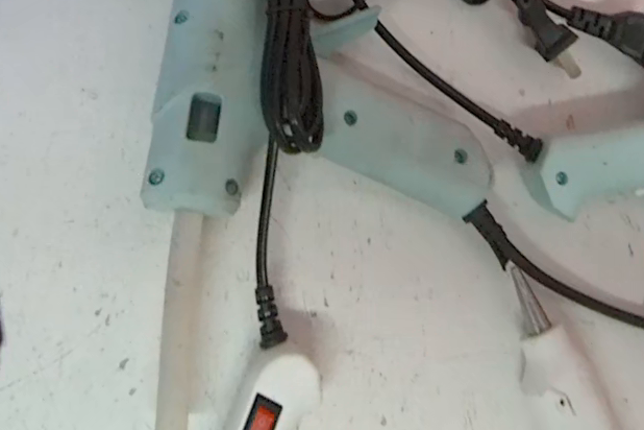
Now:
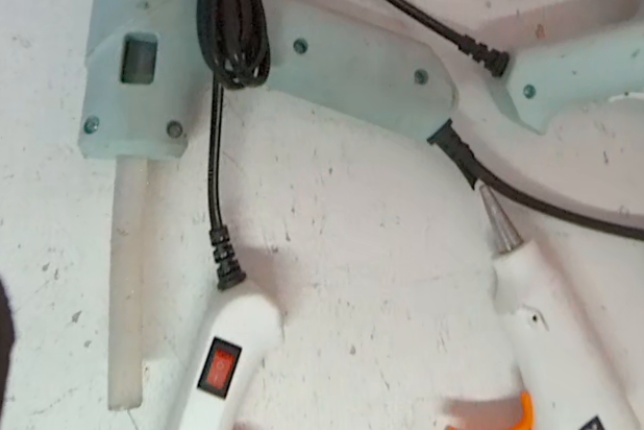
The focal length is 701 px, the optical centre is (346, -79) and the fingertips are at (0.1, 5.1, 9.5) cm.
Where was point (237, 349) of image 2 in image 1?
[278, 408]
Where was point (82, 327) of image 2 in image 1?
[129, 374]
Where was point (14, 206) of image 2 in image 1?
[72, 250]
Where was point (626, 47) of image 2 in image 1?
out of view
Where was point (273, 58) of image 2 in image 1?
[326, 127]
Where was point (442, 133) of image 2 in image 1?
[477, 212]
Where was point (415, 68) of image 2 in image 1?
[455, 147]
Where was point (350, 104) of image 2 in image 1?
[393, 178]
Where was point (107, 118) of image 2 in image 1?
[172, 171]
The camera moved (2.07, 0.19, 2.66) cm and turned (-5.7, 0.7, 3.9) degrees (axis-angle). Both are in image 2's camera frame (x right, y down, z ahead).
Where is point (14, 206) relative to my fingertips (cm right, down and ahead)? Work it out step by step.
Same point in image 1: (72, 250)
Lens distortion: small
Without the rotation = (72, 250) rotated by (5.7, -0.7, -3.9) degrees = (94, 187)
Parallax in x = 94 - 14 = 80 px
Pixels from centre = 94 - 346 = -252 px
Depth = (focal length * move right - pixels from centre * move ahead) / parallax = (701 * 2.07 - (-252) * 2.66) / 80 = (1451.07 - (-670.32)) / 80 = 2121.39 / 80 = 26.5 cm
Right of the camera ~ -12.6 cm
Down from the camera ~ 10.0 cm
From the fingertips = (right, down, depth) - fingertips = (-12.6, 10.0, 26.5) - (0.1, 5.1, 9.5) = (-12.7, 4.9, 17.0) cm
If I closed now, would that point be between the fingertips? no
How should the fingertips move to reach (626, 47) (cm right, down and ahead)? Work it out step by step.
Same point in image 1: out of view, so can't triangulate
Depth ~ 29.8 cm
Right of the camera ~ 12.0 cm
Down from the camera ~ 5.0 cm
From the fingertips = (right, down, depth) - fingertips = (12.0, 5.0, 29.8) - (0.1, 5.1, 9.5) = (11.9, -0.1, 20.3) cm
If I closed now, would that point be between the fingertips? no
